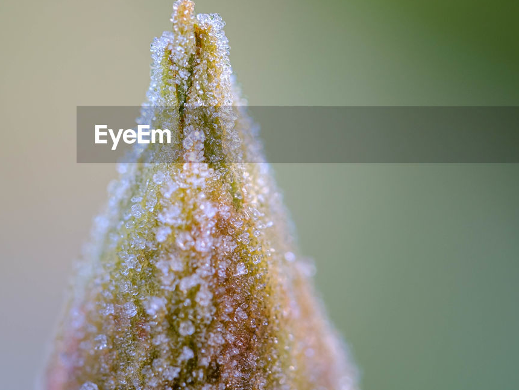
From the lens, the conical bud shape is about 0.019 m away.
